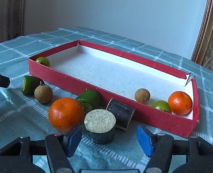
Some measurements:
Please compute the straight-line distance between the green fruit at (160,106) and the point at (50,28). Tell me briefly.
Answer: Approximately 102.1 cm.
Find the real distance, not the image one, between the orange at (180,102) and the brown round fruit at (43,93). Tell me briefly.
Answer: My estimate is 21.5 cm.
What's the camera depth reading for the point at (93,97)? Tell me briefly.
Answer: The point at (93,97) sits about 20.8 cm away.
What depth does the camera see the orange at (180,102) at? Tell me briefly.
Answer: About 23.2 cm from the camera.
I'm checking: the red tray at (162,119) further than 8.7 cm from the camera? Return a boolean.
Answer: True
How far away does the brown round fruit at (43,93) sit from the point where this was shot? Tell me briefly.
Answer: Roughly 21.0 cm from the viewpoint.
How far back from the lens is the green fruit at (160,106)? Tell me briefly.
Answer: That's 20.9 cm.
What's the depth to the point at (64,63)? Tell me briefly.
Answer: Approximately 34.2 cm.
